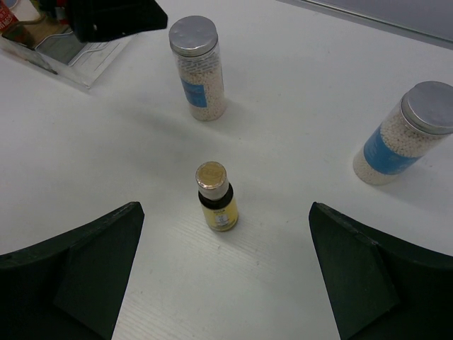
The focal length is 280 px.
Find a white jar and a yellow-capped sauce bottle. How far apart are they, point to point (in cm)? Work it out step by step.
White jar: at (419, 123), depth ≈ 26.4 cm
Yellow-capped sauce bottle: at (216, 194), depth ≈ 25.4 cm
Offset in the image plane ≈ 20.5 cm
Depth offset = 26.4 - 25.4 = 1.0 cm
Distance = √(offset in the image plane² + depth offset²) = √(20.5² + 1.0²) = 20.5 cm
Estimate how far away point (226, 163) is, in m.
0.415
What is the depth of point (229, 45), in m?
0.511
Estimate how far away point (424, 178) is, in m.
0.386
